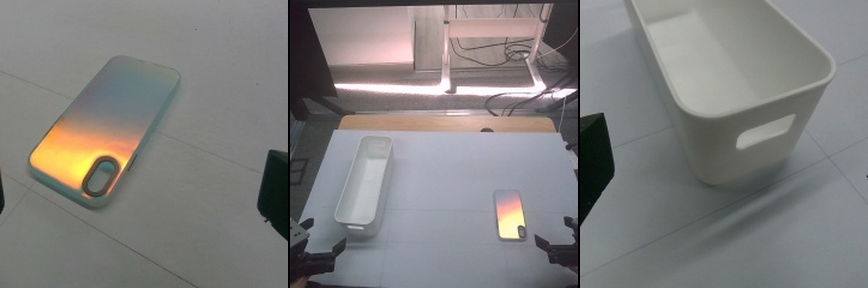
Input: is the surface at [247, 268] further away than 10in from cam
Reply YES or NO.
Output: NO
Input: is the case near [106, 129] further away than 6in from cam
Reply YES or NO.
Output: YES
Input: is the surface at [104, 110] further away than 4.1in from cam
Reply YES or NO.
Output: YES
Input: is the surface at [164, 174] further away than 10in from cam
Reply YES or NO.
Output: NO
Input: is the surface at [220, 52] further away than 5in from cam
Reply YES or NO.
Output: YES
Input: is the surface at [227, 164] further away than 3in from cam
Reply YES or NO.
Output: YES
